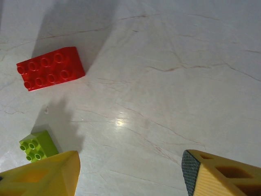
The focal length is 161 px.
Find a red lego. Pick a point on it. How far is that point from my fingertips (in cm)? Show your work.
Where the fingertips would meet: pixel (131, 159), depth ≈ 9.3 cm
Red lego: pixel (50, 68), depth ≈ 15.8 cm
Forward = object depth - fingertip depth = 15.8 - 9.3 = 6.5 cm
Right of the fingertips ≈ -7.8 cm
Down from the fingertips ≈ -6.5 cm
Distance = √(forward² + right² + down²) = √(6.5² + (-7.8)² + (-6.5)²) = 12.1 cm
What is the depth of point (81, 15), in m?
0.153
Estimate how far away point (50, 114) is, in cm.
20.3
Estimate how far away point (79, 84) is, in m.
0.179
